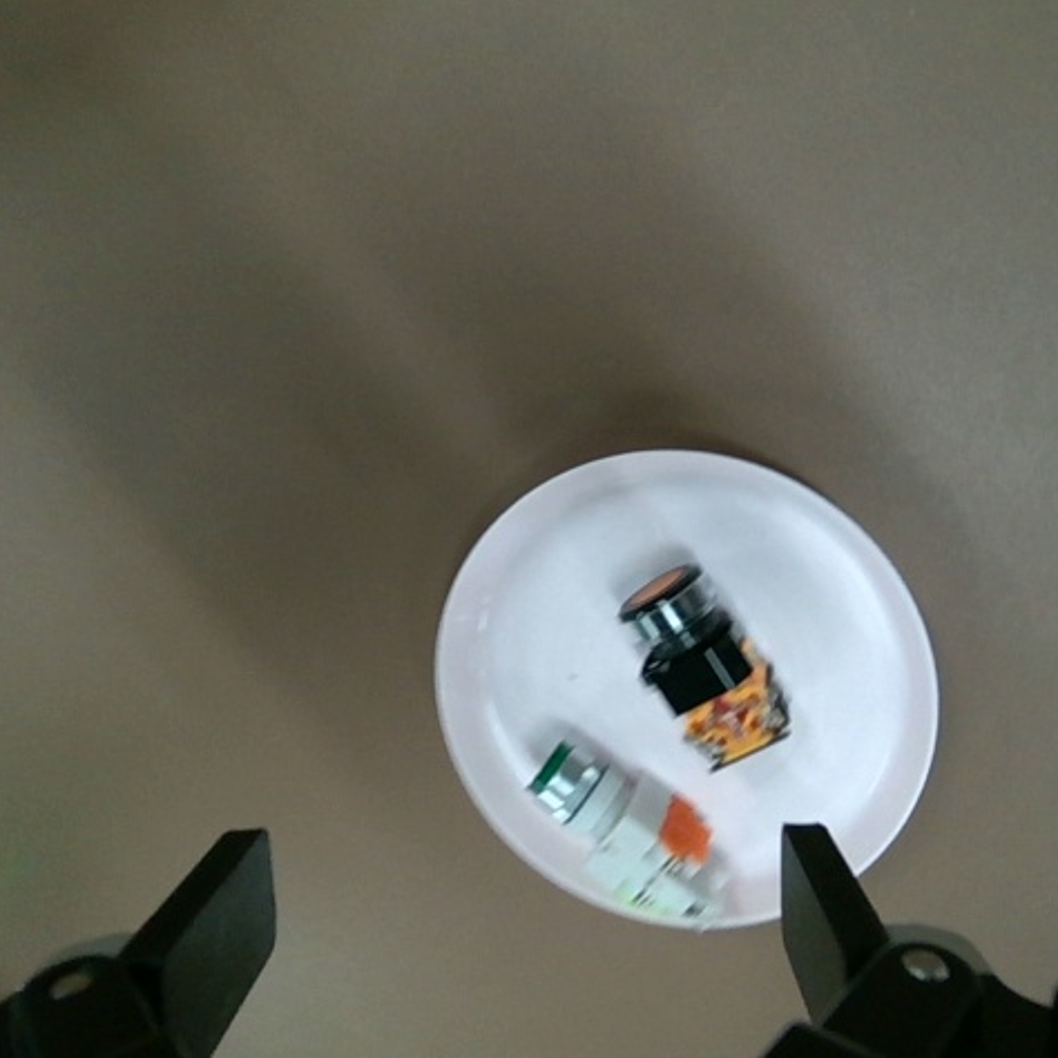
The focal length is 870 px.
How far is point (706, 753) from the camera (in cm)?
33.3
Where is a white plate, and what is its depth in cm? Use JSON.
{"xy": [536, 661], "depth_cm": 34.3}
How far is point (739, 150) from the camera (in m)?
0.293
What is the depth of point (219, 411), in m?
0.364
